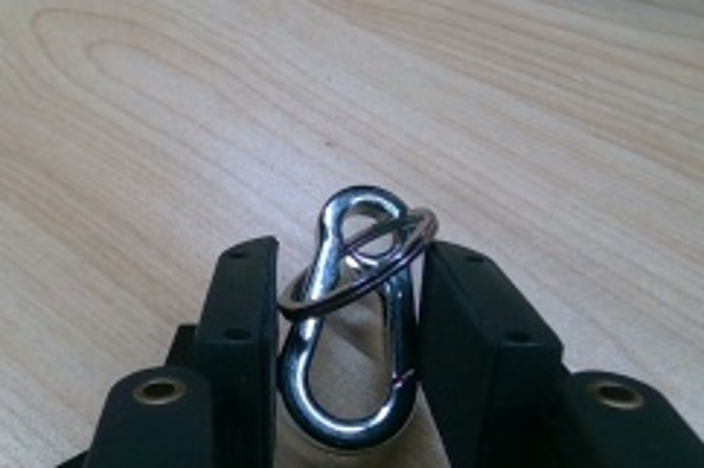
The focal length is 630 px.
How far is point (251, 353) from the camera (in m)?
0.07
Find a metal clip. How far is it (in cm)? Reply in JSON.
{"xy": [318, 292], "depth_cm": 9.6}
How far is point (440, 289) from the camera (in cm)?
8.6
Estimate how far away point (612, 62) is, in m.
0.15
